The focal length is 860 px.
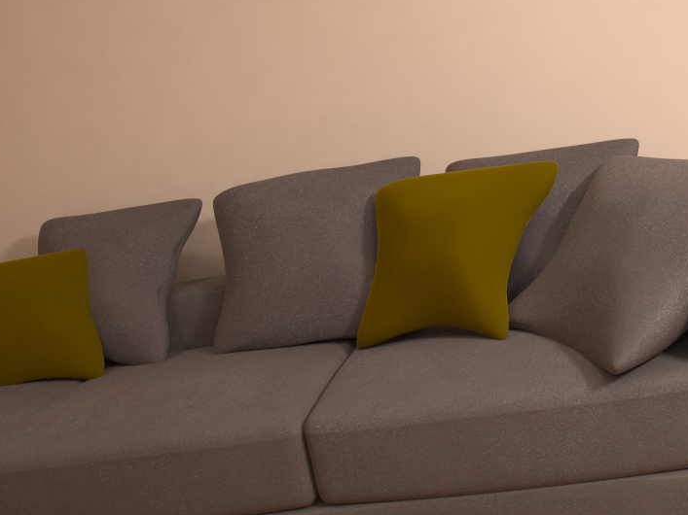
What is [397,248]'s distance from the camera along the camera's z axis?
2.64 m

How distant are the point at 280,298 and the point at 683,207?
4.45 feet

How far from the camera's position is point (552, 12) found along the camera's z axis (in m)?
3.23

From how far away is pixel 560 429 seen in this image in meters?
2.03

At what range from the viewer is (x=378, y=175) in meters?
3.00

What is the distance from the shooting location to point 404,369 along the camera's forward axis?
7.79ft

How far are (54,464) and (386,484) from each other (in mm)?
900

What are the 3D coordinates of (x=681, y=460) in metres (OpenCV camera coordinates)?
(0.81, 0.48, 1.99)

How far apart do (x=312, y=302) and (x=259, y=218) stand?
0.36m

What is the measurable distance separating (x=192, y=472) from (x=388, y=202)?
1033 mm

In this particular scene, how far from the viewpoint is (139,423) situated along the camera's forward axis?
94.0 inches

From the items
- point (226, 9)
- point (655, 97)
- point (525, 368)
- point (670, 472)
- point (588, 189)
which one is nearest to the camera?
point (670, 472)

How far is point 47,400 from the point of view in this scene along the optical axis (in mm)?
2920

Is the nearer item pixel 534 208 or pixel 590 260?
pixel 590 260

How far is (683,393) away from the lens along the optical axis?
196 cm

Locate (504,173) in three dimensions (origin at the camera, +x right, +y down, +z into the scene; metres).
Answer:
(0.48, -0.25, 2.57)

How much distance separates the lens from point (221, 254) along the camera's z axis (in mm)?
3691

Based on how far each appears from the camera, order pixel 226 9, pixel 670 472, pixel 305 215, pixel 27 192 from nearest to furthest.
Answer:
1. pixel 670 472
2. pixel 305 215
3. pixel 226 9
4. pixel 27 192

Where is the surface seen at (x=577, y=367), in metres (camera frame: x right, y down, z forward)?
(0.59, 0.28, 2.12)

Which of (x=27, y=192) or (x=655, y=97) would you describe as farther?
(x=27, y=192)

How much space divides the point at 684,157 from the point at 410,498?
1842 mm

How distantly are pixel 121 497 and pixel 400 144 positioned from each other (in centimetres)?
177

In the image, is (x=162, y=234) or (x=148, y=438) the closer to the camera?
(x=148, y=438)
